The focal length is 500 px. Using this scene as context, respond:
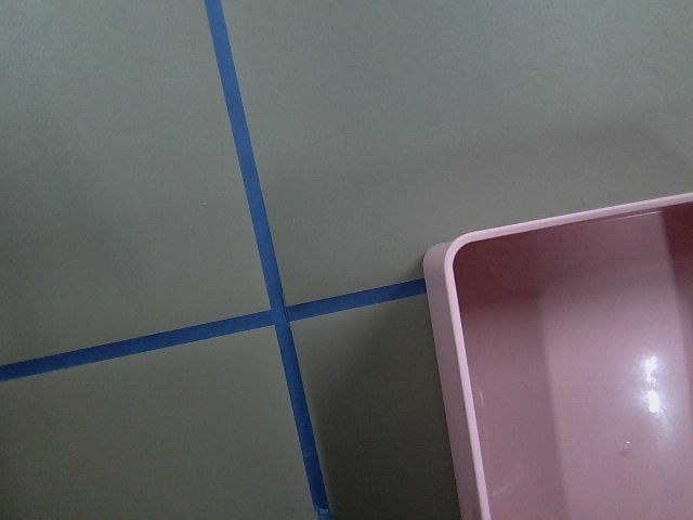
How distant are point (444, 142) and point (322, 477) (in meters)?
0.230

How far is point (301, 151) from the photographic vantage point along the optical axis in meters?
0.314

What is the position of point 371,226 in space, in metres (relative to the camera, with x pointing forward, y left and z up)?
(0.319, -0.016, 0.023)

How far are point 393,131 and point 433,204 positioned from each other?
5.2 centimetres

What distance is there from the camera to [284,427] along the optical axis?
327mm

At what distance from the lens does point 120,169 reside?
0.310 m

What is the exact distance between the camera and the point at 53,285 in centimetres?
31.3

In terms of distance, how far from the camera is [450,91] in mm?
315

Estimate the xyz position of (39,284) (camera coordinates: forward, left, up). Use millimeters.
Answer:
(313, 191, -13)

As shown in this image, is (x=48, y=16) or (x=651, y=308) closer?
(x=48, y=16)

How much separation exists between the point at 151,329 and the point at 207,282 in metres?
0.047

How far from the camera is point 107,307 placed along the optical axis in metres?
0.316

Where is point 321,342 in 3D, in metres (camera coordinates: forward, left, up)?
(0.324, 0.017, -0.051)

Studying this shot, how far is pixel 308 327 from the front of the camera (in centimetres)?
32.2

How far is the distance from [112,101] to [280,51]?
107 mm

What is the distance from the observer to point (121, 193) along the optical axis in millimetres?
311

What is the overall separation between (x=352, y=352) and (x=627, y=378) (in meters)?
0.181

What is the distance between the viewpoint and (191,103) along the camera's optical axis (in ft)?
1.012

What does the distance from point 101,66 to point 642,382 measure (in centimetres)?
39.7
